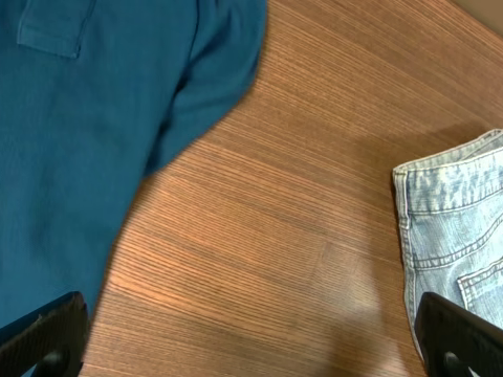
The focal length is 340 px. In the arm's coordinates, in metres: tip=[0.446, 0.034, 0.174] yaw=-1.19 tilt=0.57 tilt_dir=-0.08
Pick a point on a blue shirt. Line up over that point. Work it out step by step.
Blue shirt: at (73, 87)
Spot straight below the gripper: (191, 241)
Error right in the image ≈ -0.081 m
Error up in the image ≈ 0.106 m
Image right, in the arm's axes = (cos(yaw), sin(yaw)) = (cos(-1.19), sin(-1.19)) = (0.372, -0.928)
Image up, in the arm's axes = (-sin(yaw), cos(yaw)) = (0.928, 0.372)
Move = error right · image right + error up · image up = -0.081 · (0.372, -0.928) + 0.106 · (0.928, 0.372) = (0.068, 0.115) m
Goal = tip + move = (0.446, 0.034) + (0.068, 0.115) = (0.514, 0.149) m
Length of the move = √(0.068² + 0.115²) = 0.134 m
Lined up before the move (within 0.02 m)? 0.134 ≥ 0.02, so no
